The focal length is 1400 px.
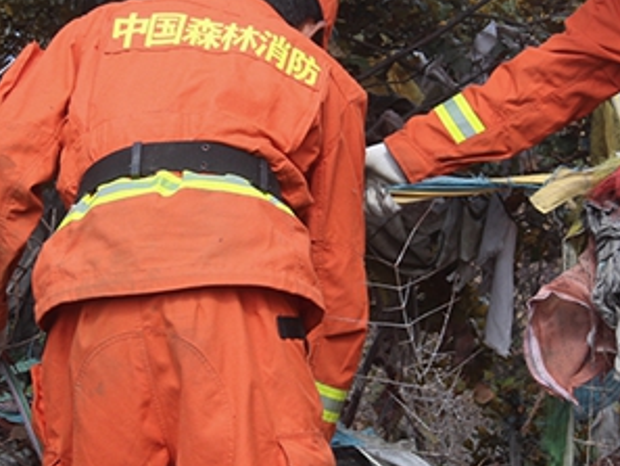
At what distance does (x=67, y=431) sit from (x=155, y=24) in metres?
0.91

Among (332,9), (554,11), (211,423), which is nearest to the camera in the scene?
(211,423)

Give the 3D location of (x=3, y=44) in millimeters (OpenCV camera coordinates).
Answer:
(-953, -586, 4452)

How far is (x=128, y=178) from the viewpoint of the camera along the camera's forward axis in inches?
118

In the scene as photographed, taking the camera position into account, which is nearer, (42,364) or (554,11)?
(42,364)

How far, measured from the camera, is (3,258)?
10.6 feet

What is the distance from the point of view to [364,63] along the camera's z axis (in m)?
4.44

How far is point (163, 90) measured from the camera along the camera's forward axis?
3044 mm

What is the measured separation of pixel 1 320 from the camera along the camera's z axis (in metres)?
3.43

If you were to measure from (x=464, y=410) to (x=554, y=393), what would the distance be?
0.58 metres

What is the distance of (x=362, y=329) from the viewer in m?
3.41

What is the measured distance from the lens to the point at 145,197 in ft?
9.64

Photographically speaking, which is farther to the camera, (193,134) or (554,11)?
(554,11)

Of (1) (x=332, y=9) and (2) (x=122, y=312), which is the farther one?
(1) (x=332, y=9)

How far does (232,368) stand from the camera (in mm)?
2835

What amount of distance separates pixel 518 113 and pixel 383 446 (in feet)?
3.30

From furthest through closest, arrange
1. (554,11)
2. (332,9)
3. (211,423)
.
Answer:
(554,11) → (332,9) → (211,423)

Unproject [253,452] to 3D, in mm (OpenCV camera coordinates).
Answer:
(-112, 439, 2825)

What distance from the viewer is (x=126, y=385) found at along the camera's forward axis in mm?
2891

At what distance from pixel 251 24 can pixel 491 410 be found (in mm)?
2055

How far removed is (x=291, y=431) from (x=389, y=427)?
170 cm

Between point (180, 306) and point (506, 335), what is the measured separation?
65.9 inches

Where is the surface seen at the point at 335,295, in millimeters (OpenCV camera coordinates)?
(61, 150, 3361)
